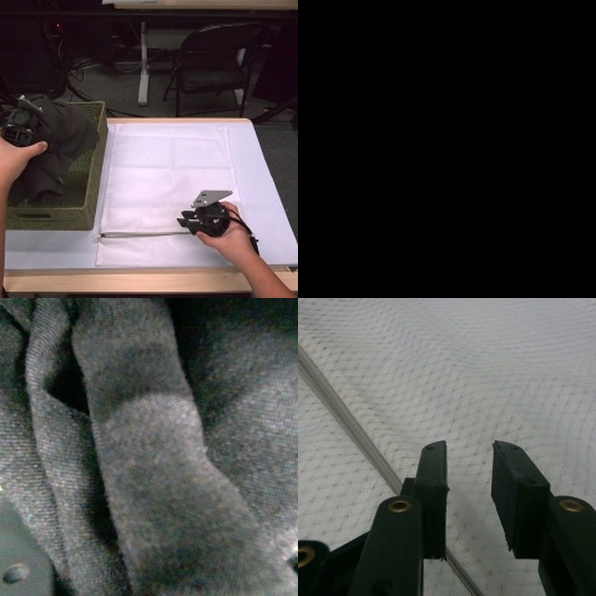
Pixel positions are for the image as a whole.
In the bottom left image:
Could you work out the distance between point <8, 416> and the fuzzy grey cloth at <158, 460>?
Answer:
1.4 inches
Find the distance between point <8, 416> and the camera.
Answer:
2.3 inches
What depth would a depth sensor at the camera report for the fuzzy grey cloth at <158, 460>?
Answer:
2.0 inches
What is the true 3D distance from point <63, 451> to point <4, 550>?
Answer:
1.1 inches
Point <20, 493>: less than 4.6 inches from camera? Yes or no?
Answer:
yes
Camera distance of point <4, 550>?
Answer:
2.4 inches
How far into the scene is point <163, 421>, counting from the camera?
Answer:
2.1 inches
